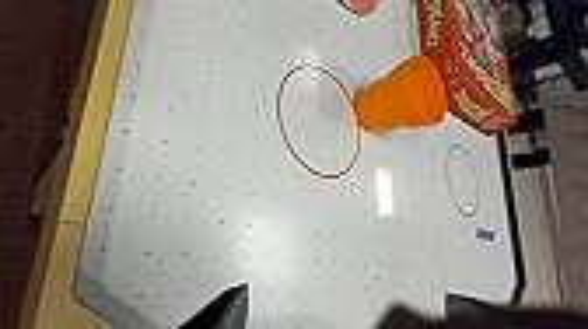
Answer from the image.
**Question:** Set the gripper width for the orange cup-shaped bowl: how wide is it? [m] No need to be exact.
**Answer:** 0.06 m

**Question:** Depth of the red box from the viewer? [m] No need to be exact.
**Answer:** 0.52 m

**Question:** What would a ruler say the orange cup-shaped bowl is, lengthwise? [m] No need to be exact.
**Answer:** 0.10 m

